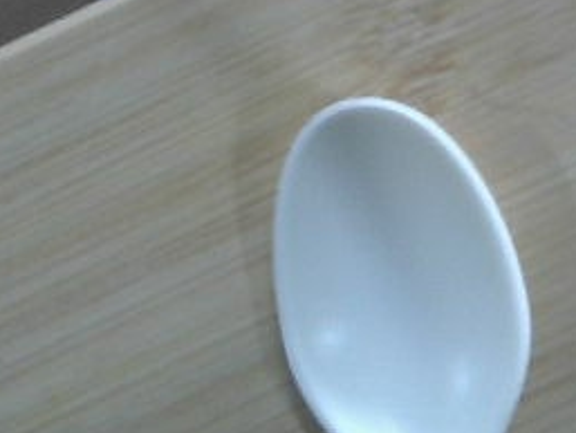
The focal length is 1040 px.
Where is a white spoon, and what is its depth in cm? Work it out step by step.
Position in the image: (402, 301)
Opposite edges: (285, 348), (527, 348)
Apparent size = 527 - 285 = 242 px
Physical size ≈ 3.4 cm
Depth = focal length · physical size / apparent size = 1040 · 3.4 / 242 = 14.6 cm
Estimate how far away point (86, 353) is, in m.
0.147
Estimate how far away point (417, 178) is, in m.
0.144
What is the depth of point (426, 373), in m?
0.144
